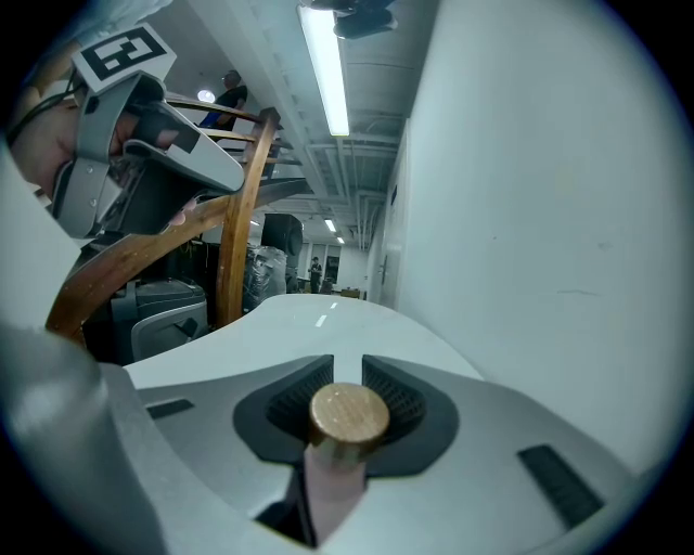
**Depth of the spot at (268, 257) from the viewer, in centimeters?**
Estimated at 152.1 centimeters.

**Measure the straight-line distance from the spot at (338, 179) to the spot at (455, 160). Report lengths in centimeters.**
They're about 203.9 centimeters apart.

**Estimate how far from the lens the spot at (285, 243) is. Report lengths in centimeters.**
Looks like 224.7 centimeters.

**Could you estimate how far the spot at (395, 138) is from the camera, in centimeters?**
Depth: 137.0 centimeters.

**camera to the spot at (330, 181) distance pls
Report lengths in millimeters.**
About 2452 millimeters.

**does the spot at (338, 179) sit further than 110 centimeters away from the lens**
Yep

